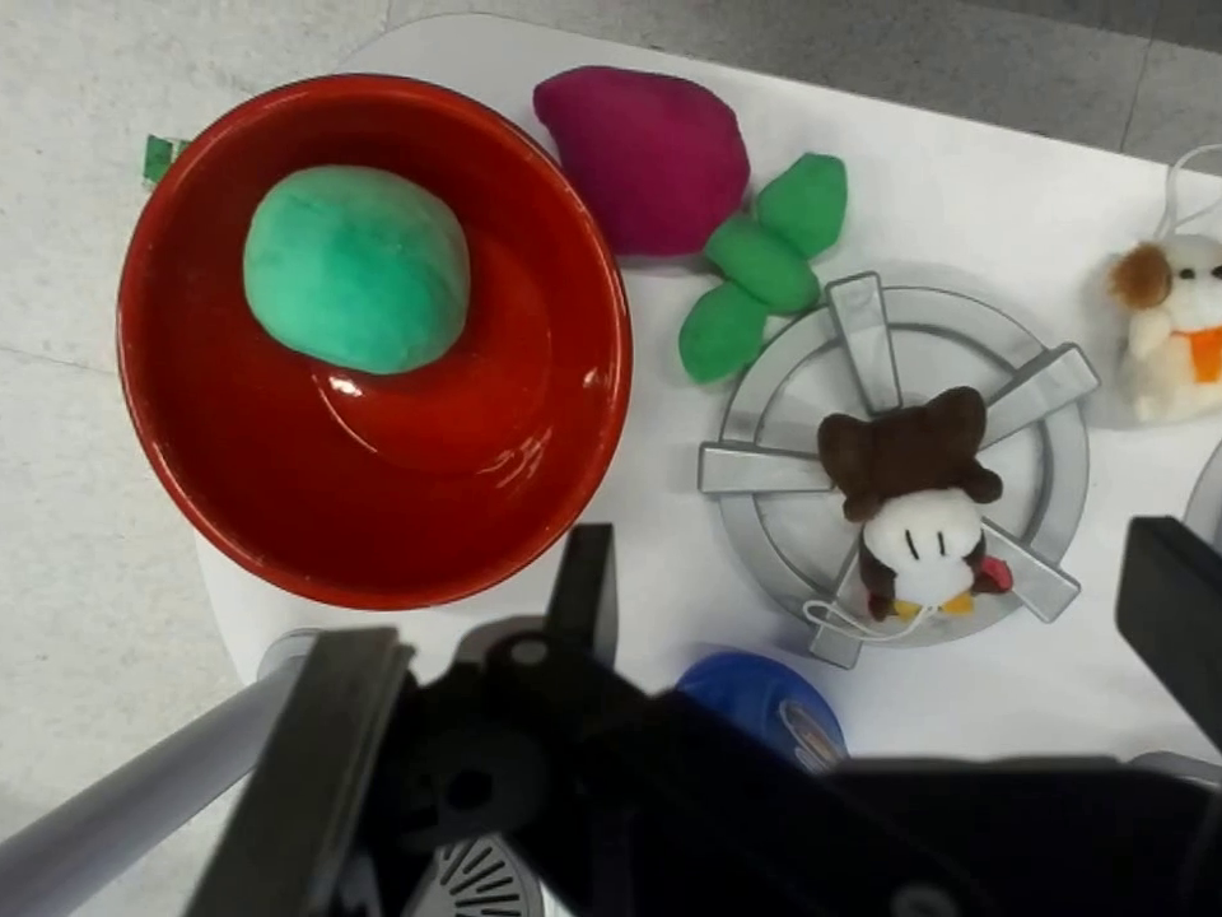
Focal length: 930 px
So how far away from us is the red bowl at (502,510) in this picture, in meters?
Looks like 0.352 meters.
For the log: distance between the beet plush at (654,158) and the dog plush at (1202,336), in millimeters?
Around 196 millimeters, point to point.
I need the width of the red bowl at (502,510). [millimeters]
About 164 millimeters across.
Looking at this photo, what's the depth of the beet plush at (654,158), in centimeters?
I'd say 32.8 centimeters.
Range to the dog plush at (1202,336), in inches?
About 12.4 inches from the camera.
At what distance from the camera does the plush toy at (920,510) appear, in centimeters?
That's 30.5 centimeters.
